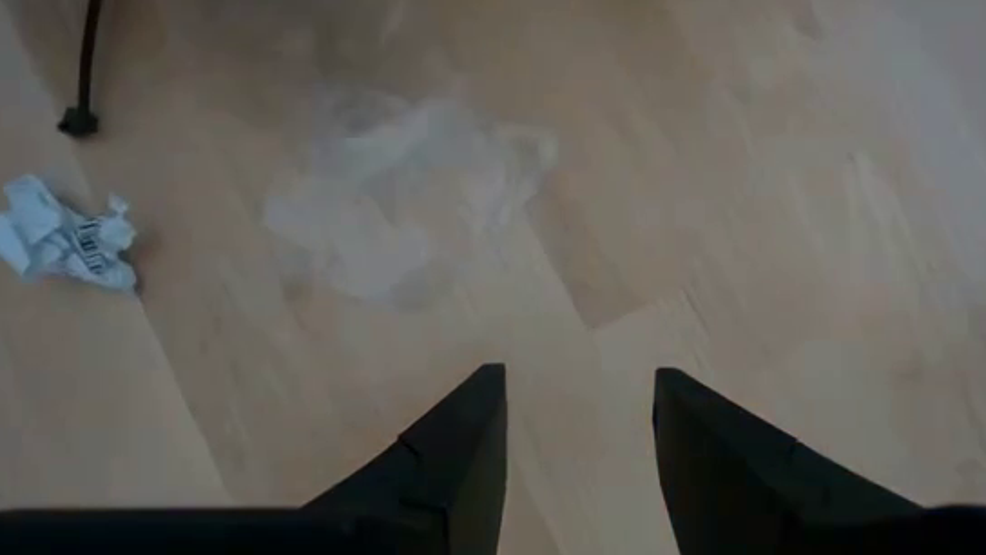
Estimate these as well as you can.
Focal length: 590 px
Prompt: Which way must you shift to be aligned with the trash at column 49, row 242: left or right?
Response: left

Prompt: Still short of the trash at column 49, row 242 after the jaws advance 200 mm straight ahead?
Response: nope

